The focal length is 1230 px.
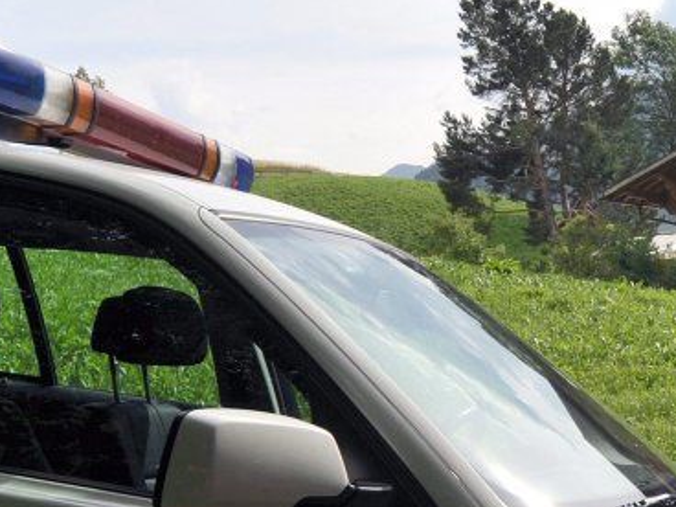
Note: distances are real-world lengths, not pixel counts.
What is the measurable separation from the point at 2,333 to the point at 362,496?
3.05ft

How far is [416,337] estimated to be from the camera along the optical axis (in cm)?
225

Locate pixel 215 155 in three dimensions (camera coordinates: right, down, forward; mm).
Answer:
(-292, -239, 3085)

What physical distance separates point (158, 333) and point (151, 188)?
0.28 m

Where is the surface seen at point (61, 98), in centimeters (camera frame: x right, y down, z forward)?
(-56, -32, 263)

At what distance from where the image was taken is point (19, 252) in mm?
2391

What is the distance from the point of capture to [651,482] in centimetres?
234

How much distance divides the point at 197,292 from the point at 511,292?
16.0 m

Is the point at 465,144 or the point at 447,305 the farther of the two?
the point at 465,144

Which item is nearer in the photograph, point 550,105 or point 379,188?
point 550,105

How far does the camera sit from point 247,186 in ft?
10.7

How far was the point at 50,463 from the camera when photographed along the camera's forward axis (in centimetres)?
211

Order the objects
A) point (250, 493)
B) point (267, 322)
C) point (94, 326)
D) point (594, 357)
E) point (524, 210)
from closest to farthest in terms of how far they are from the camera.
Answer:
point (250, 493) < point (267, 322) < point (94, 326) < point (594, 357) < point (524, 210)

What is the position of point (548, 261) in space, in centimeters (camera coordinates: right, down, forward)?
(601, 23, 3473)

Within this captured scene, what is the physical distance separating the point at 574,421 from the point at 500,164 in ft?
181

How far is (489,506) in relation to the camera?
74.2 inches

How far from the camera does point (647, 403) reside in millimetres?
10960

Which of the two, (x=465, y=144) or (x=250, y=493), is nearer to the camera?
(x=250, y=493)

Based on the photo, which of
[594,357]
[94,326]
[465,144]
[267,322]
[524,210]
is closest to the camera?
[267,322]

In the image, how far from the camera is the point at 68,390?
2315mm

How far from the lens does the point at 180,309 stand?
2.25 meters

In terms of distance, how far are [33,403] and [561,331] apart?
1303 cm

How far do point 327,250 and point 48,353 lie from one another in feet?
1.88
